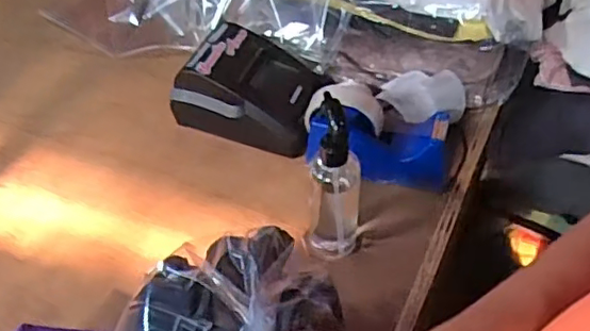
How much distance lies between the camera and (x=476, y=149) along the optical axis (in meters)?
0.761

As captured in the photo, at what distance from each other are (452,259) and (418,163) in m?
0.368

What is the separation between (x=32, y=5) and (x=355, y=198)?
0.690 meters

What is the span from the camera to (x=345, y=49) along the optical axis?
0.841m

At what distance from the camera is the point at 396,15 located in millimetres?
809

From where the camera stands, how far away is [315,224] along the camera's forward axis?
2.213ft

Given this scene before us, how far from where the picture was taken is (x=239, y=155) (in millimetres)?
785

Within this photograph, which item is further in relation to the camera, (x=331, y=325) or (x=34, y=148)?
(x=34, y=148)

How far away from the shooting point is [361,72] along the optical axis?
834mm

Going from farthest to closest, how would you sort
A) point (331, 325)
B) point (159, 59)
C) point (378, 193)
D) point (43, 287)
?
point (159, 59)
point (378, 193)
point (43, 287)
point (331, 325)

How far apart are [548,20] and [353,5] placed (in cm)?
28.3

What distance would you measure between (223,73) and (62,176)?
240 millimetres

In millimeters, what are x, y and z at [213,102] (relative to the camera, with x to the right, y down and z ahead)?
(-99, -76, 765)

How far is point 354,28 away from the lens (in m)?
0.847

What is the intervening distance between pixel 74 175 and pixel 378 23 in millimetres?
435

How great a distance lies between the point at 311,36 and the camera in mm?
829

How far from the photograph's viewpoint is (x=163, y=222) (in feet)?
2.375

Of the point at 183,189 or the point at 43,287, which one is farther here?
the point at 183,189

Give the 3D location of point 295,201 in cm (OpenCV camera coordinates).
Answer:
(0.1, 4.2, 73.4)

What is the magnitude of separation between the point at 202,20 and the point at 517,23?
418mm

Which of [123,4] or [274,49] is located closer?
[274,49]

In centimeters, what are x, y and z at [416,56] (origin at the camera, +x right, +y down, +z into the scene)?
(15.7, -14.0, 82.1)

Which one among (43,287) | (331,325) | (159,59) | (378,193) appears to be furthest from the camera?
(159,59)
